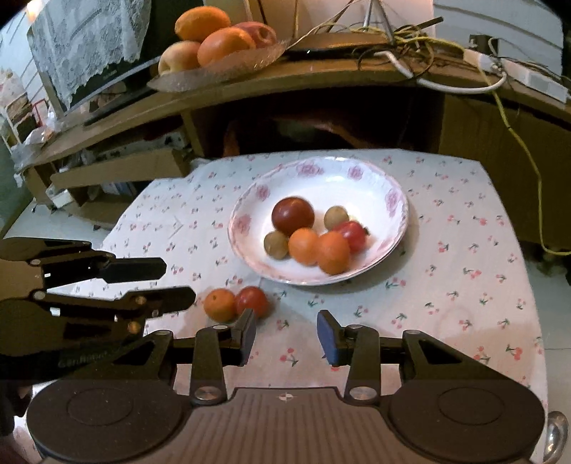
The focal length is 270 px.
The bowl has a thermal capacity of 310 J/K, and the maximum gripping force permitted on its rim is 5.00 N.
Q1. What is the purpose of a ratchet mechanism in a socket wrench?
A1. It allows the wrench to turn a fastener in one direction while moving freely in the other, so the tool need not be repositioned after each stroke.

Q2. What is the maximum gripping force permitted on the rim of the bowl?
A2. The maximum gripping force permitted on the rim of the bowl is 5.00 N.

Q3. What is the distance between the camera and the white flowered bowl at (356, 175) (centimeters)?
A3. 29.4 centimetres

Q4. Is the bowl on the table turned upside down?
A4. No, the bowl is upright with its opening facing upward.

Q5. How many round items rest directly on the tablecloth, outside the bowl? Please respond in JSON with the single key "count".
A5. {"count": 2}

Q6. What is the distance between the camera and the red tomato at (251, 301) (centimeters)?
A6. 21.8 centimetres

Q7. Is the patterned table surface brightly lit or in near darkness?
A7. The patterned table surface is brightly lit.

